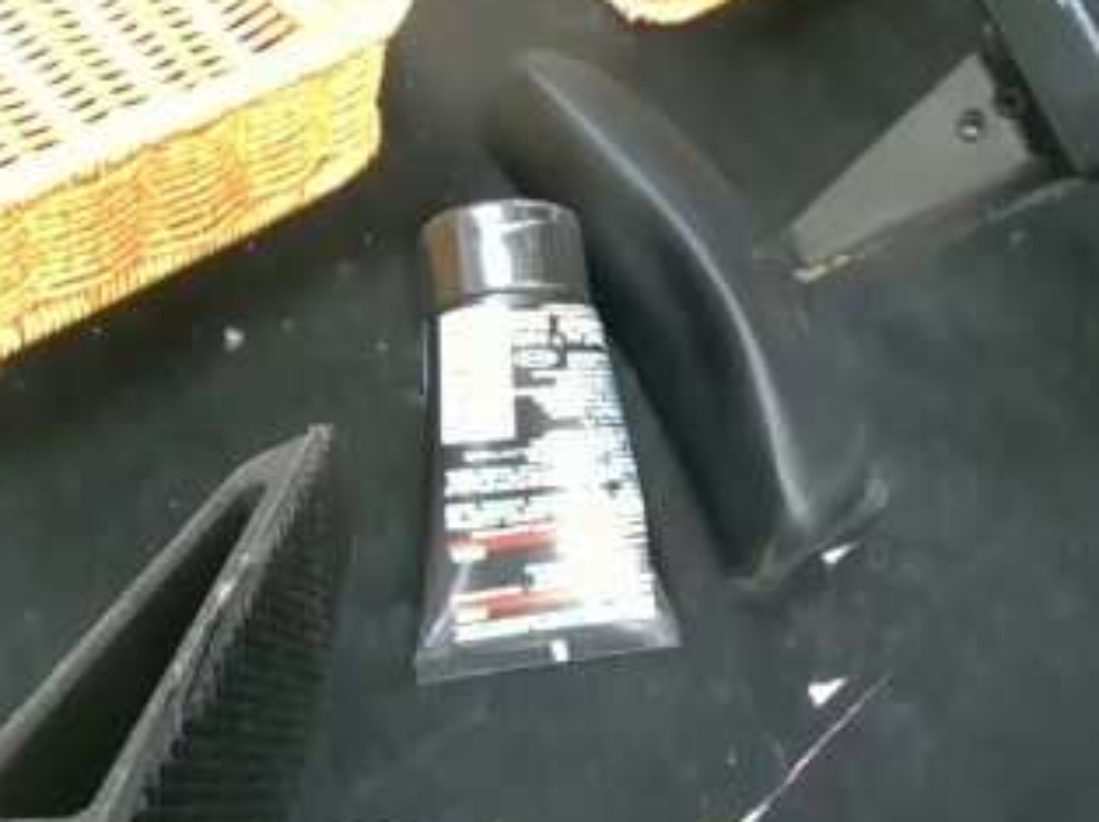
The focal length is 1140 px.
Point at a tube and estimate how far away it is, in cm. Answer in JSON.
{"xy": [530, 442], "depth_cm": 31.0}
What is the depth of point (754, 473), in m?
0.33
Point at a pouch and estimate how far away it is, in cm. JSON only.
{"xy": [680, 285], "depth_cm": 33.9}
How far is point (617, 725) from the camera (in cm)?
31.7
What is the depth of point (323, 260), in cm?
34.2
